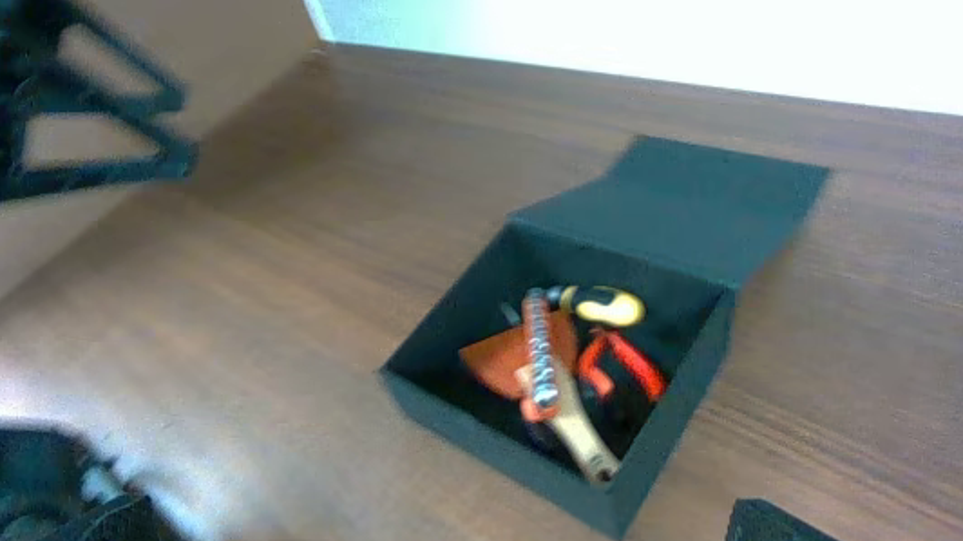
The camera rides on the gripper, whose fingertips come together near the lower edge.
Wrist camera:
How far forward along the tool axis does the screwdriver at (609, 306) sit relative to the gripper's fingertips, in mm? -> About 366 mm, forward only.
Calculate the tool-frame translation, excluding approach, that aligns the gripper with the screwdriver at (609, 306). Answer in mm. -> The gripper should go 135 mm to the right and 122 mm down.
